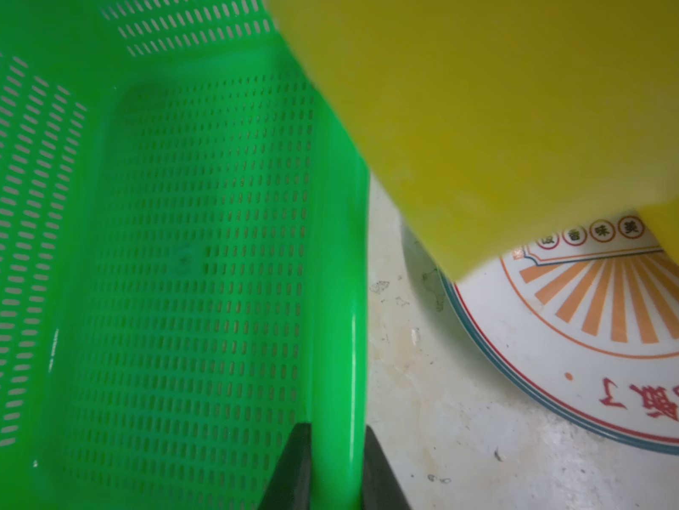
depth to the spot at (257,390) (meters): 0.153
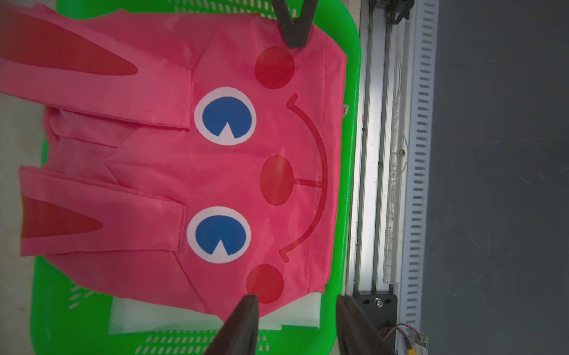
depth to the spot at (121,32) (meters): 0.166
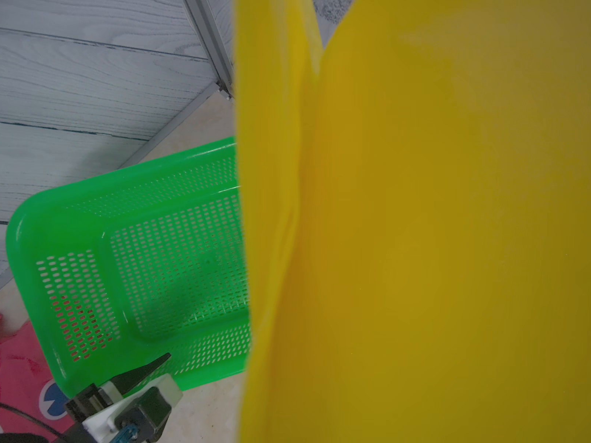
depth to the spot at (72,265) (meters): 0.348
